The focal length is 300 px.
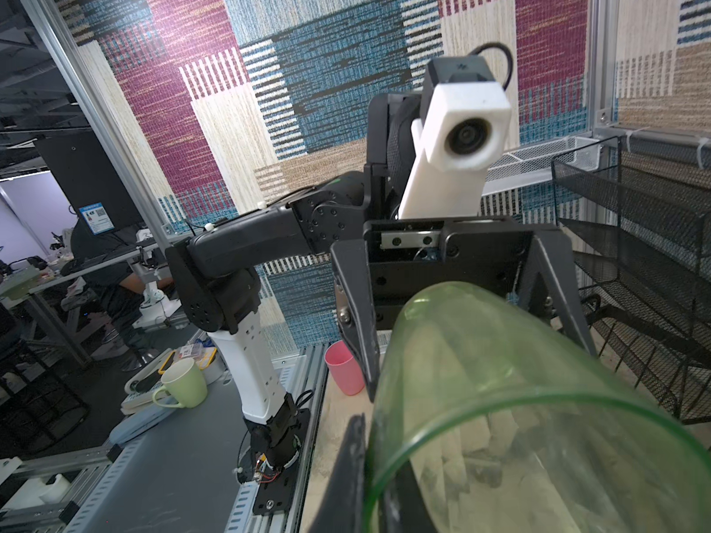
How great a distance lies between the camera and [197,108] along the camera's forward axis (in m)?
0.66

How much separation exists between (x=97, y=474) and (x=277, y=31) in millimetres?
1003

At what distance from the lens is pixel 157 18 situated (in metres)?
0.59

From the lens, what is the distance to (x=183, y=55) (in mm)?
617

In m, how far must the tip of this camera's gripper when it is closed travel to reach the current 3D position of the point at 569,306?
0.12

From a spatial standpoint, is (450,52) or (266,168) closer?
(450,52)

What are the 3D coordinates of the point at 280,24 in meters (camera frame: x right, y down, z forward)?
(-0.145, -0.440, 0.586)

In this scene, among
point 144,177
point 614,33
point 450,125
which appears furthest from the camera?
point 144,177

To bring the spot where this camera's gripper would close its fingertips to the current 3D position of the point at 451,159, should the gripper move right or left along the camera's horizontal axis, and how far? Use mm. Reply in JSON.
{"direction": "right", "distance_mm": 43}

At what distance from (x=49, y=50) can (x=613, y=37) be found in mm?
1062

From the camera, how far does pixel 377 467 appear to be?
0.224ft

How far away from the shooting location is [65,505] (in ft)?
2.20

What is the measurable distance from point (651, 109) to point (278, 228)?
654 millimetres

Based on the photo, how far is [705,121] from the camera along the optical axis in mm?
408

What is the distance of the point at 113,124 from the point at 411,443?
87.0cm

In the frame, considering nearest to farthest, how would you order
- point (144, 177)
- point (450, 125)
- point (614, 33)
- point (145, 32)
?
point (450, 125), point (614, 33), point (145, 32), point (144, 177)

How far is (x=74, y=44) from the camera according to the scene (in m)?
0.61

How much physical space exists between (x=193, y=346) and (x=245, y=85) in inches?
27.16

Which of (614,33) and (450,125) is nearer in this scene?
(450,125)

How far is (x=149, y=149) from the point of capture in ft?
2.29

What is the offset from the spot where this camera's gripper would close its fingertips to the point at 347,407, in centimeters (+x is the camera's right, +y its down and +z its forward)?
(-2.1, 25.2, 59.5)

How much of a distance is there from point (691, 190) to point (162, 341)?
1.59 meters

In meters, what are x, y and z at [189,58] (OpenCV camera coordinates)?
(-0.332, -0.393, 0.619)

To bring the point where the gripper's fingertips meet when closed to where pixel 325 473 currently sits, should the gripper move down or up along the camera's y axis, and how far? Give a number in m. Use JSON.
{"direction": "down", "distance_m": 0.317}

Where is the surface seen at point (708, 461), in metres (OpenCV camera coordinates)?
(0.075, 0.039, 0.060)

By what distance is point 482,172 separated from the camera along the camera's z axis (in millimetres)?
158
